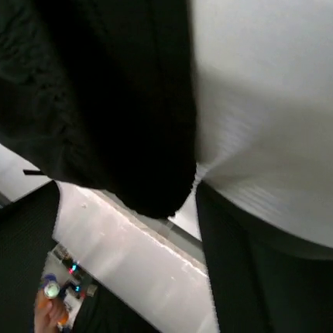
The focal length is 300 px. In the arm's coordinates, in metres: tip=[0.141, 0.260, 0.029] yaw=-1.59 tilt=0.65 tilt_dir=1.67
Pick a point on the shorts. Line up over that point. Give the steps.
Shorts: at (125, 131)
Spot straight below the gripper: (148, 162)
Error right in the image ≈ -0.004 m
Error up in the image ≈ 0.035 m
Image right, in the arm's axes = (cos(yaw), sin(yaw)) = (cos(-1.59), sin(-1.59)) = (-0.019, -1.000)
Image up, in the arm's axes = (-sin(yaw), cos(yaw)) = (1.000, -0.019)
Move = error right × image right + error up × image up = -0.004 × (-0.019, -1.000) + 0.035 × (1.000, -0.019) = (0.035, 0.003) m
New position = tip + move = (0.141, 0.260) + (0.035, 0.003) = (0.176, 0.263) m
Length of the move = √(0.035² + 0.003²) = 0.035 m
Lined up before the move (within 0.02 m)? 0.035 ≥ 0.02, so no
